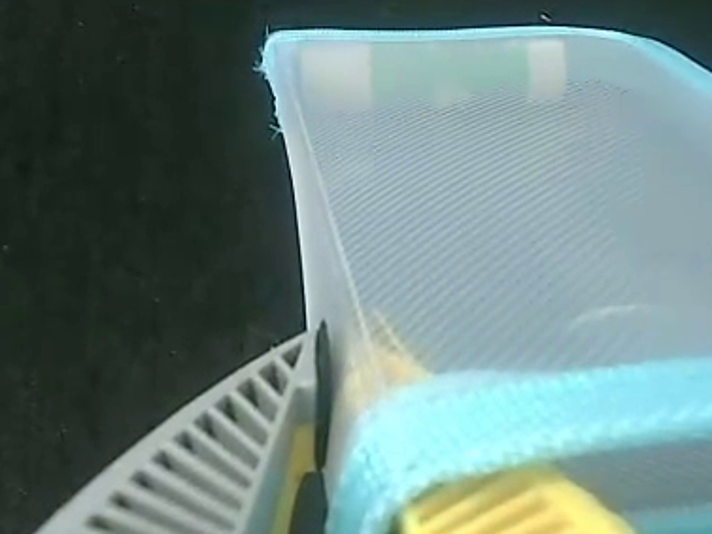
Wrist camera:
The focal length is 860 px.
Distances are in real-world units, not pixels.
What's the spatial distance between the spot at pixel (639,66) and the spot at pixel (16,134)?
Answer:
~8 in
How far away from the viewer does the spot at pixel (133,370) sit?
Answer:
~10 in
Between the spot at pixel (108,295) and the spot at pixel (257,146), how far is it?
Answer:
~3 in
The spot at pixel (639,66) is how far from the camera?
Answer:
~11 in
